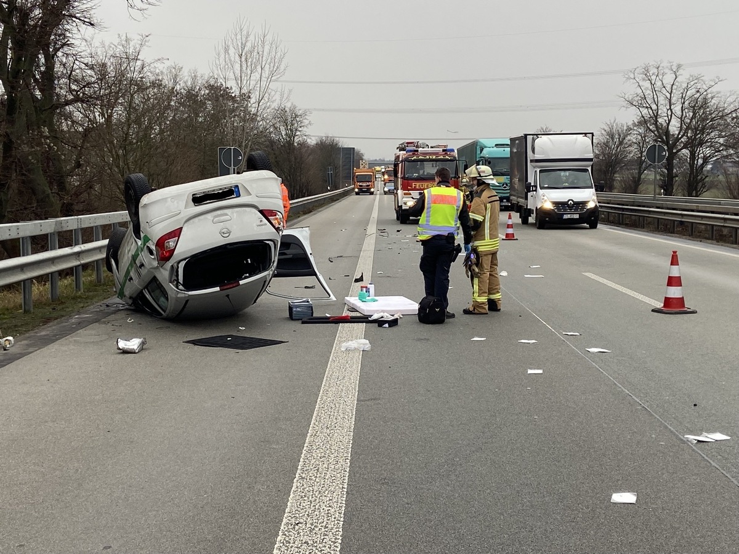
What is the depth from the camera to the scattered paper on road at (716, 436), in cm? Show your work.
Edges: (703, 435), (728, 436)
True span across the line of sight ≈ 15.1 cm
Span in pixels = sqrt((728 - 703)^2 + (436 - 435)^2) = 25 px
Focal length ≈ 860 px
Distance = focal length * true span / span in pixels = 860 * 15.1 / 25 = 519.4 cm
